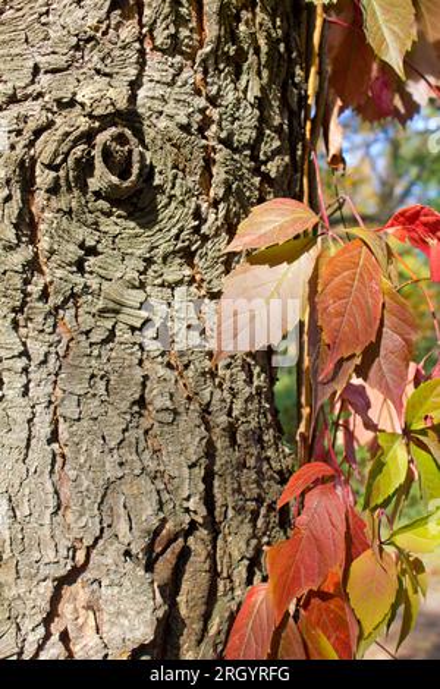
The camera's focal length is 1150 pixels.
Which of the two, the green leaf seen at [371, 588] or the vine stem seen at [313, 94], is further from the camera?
the vine stem
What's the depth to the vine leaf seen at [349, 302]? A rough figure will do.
80 cm
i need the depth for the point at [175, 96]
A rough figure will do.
84 cm
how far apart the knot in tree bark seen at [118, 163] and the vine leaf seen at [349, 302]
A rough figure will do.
19 cm
